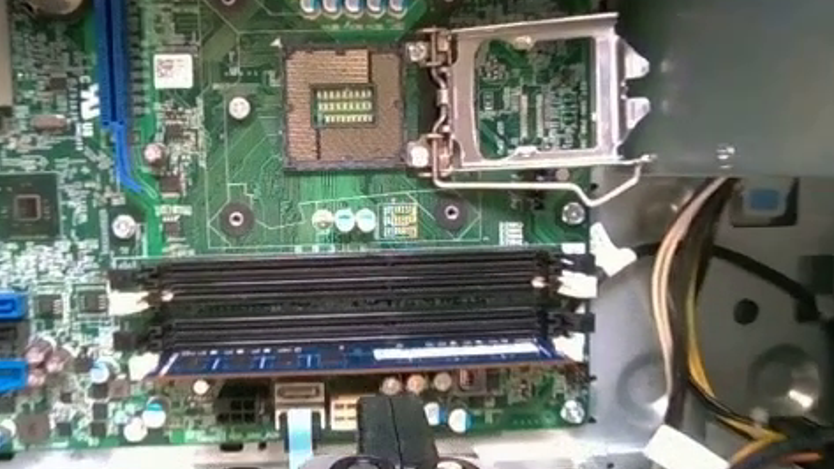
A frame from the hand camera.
> Is the square processor socket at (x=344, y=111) narrow enough for gripper fingers that max out at 0.068 m? Answer yes or no.
Yes.
> Which way in the image, up or down, should the robot move the motherboard at (x=180, y=226) to put it at the square processor socket?
Up.
> right or left: to end up in the horizontal centre of the frame, which way does the motherboard at (x=180, y=226) move?
Right.
> The motherboard at (x=180, y=226) is the target. Which way does the square processor socket have to move in the image to reach it, right or left?
Left.
